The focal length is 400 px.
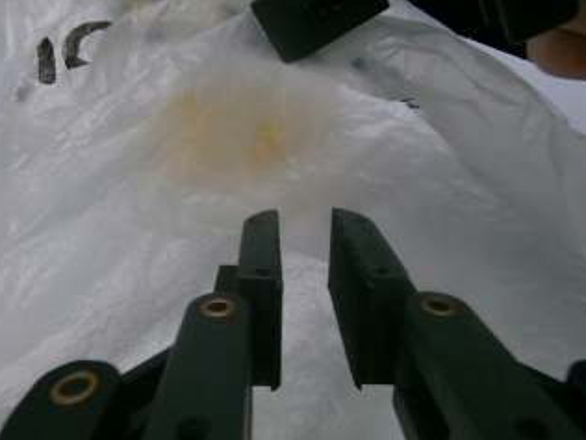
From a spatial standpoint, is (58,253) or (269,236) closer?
(269,236)

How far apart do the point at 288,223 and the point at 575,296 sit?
0.432 ft

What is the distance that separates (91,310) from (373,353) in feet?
0.395

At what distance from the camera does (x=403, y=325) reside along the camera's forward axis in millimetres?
72

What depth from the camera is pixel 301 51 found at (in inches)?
5.32

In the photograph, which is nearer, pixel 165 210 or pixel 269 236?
pixel 269 236

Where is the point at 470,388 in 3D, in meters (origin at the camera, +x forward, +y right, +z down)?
(0.054, 0.023, 0.022)

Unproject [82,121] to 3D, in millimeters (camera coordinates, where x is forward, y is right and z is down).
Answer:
(219, -119, -56)

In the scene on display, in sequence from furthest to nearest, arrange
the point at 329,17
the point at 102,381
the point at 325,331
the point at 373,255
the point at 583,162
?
the point at 583,162 → the point at 325,331 → the point at 329,17 → the point at 373,255 → the point at 102,381

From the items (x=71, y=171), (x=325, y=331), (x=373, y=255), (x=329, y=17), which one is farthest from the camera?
(x=71, y=171)

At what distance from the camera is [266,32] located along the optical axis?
136mm

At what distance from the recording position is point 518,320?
175mm

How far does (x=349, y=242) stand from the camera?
0.093 m

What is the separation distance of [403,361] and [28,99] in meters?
0.252

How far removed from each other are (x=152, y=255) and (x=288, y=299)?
0.204 feet

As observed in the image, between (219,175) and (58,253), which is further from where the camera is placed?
(219,175)

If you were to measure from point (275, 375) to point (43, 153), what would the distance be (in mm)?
192

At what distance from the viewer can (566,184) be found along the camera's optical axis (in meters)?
0.235

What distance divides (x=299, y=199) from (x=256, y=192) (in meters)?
0.022

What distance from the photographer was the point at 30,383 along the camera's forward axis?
5.23 inches

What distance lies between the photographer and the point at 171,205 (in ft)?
0.637

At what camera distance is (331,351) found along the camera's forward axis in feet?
0.507

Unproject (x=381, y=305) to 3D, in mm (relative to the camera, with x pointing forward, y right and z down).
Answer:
(77, 16, 16)
